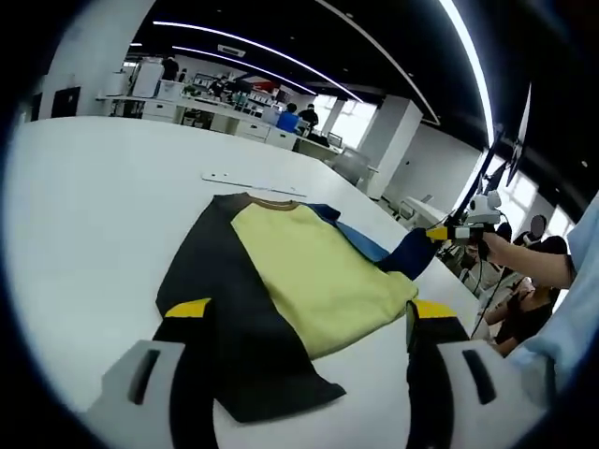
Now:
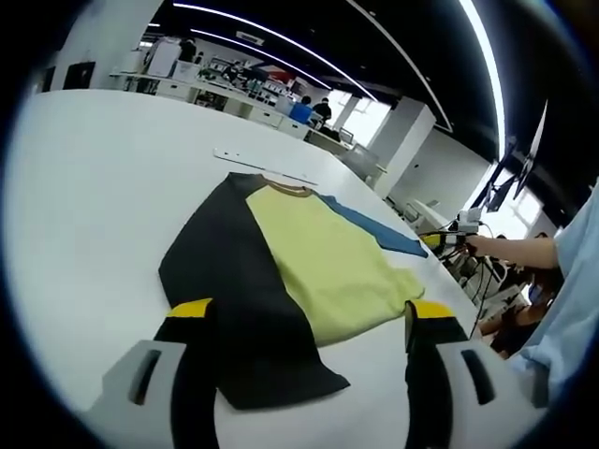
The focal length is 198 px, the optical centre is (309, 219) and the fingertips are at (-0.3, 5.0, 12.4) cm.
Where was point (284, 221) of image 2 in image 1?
[270, 238]
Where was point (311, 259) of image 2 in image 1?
[299, 274]
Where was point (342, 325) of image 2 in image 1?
[334, 337]
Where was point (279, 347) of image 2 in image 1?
[273, 362]
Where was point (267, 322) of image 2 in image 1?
[259, 340]
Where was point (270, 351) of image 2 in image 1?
[264, 366]
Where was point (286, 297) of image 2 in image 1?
[276, 315]
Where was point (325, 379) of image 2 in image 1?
[321, 389]
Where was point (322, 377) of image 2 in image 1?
[318, 387]
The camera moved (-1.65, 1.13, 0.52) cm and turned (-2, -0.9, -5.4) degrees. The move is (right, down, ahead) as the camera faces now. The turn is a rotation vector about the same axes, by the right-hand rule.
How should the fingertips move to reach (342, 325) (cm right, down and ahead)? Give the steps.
Match in image 1: (334, 337)
Lens distortion: too large to triangulate
Estimated depth ≈ 18.0 cm
Right of the camera ≈ 3.4 cm
Down from the camera ≈ 11.0 cm
Offset = (right, down, depth) − fingertips = (3.4, 11.0, 18.0) − (-0.3, 5.0, 12.4) = (3.7, 6.0, 5.6) cm
Would closing now pinch that exact spot? no
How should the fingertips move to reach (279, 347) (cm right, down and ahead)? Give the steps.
Match in image 1: (273, 362)
Lens distortion: too large to triangulate
Estimated depth ≈ 13.4 cm
Right of the camera ≈ -2.4 cm
Down from the camera ≈ 10.4 cm
Offset = (right, down, depth) − fingertips = (-2.4, 10.4, 13.4) − (-0.3, 5.0, 12.4) = (-2.1, 5.4, 1.0) cm
Would closing now pinch that exact spot? no
